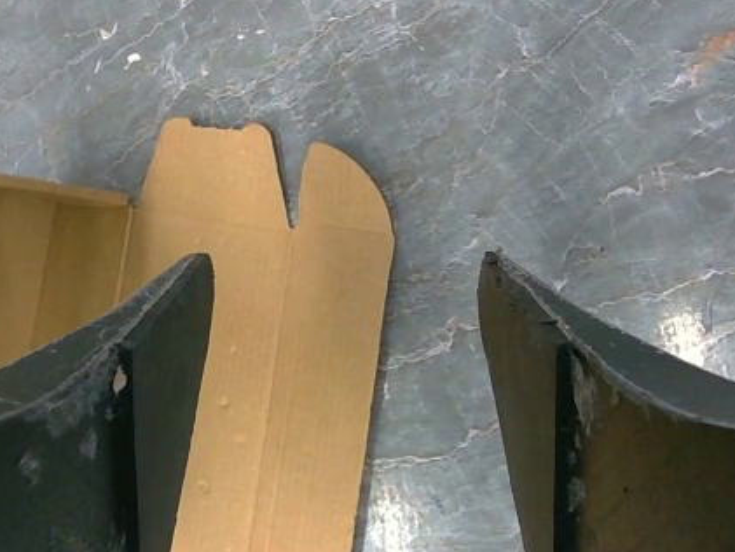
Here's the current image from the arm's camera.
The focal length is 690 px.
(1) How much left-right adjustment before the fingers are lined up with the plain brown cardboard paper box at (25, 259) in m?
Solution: From here, 0.163 m left.
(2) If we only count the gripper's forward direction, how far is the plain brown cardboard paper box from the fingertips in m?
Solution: 0.114 m or so.
